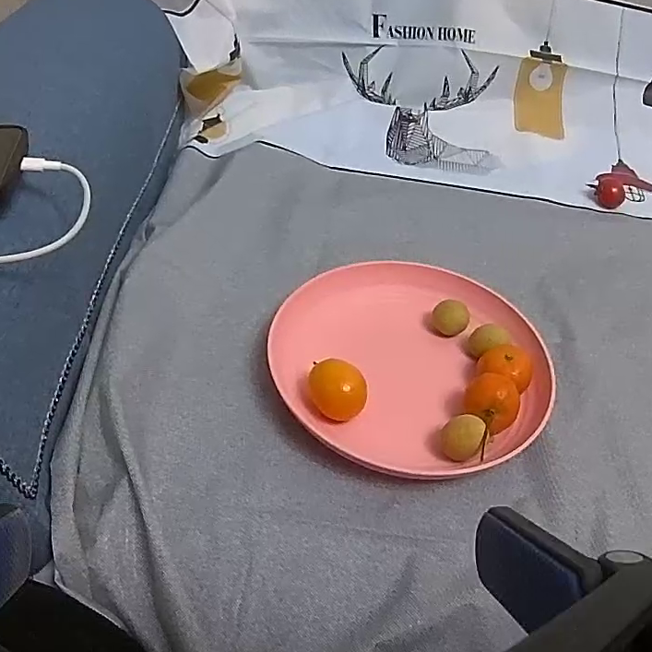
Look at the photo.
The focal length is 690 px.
> Say which is more distant from the camera: the pink plate or the small orange fruit at x=334, y=385.
The pink plate
> Estimate the camera's range to the brownish-green fruit at x=488, y=335. Answer in meters.
0.476 metres
> the small orange fruit at x=334, y=385 how wide
Answer in meters.
0.036 metres
